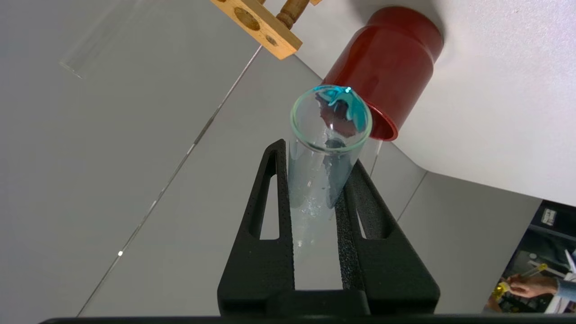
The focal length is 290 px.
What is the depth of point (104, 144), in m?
0.375
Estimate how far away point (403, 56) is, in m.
0.225
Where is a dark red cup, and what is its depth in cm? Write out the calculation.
Location: (389, 56)
Endpoints: (349, 43), (421, 92)
Span in pixels = √((421 - 349)² + (92 - 43)²) = 87 px
Actual span ≈ 7.3 cm
Distance from the camera = focal length · actual span / span in pixels = 290 · 7.3 / 87 = 24.3 cm
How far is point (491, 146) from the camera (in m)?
0.355
